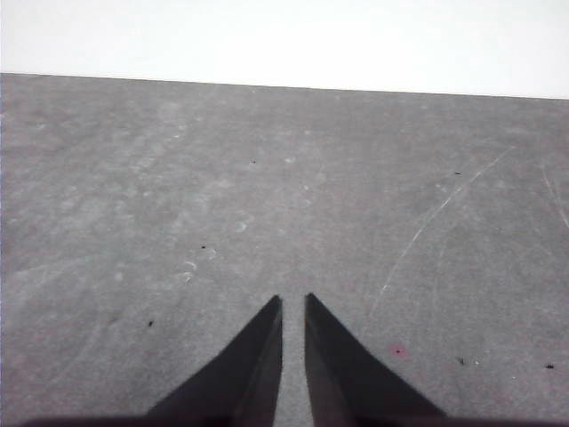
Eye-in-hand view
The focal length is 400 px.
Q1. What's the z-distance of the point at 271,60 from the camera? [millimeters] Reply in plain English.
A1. The range from the camera to the point at 271,60 is 674 millimeters.

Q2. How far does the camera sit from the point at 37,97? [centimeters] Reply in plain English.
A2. The distance between the lens and the point at 37,97 is 62.2 centimeters.

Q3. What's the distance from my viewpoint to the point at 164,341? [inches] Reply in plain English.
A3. The depth of the point at 164,341 is 9.9 inches.

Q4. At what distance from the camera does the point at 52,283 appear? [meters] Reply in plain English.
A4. From the viewpoint of this photo, the point at 52,283 is 0.291 meters away.

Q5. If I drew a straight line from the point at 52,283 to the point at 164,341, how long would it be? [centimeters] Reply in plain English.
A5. The point at 52,283 and the point at 164,341 sit about 10.5 centimeters from each other.

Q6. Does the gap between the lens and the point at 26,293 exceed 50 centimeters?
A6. no

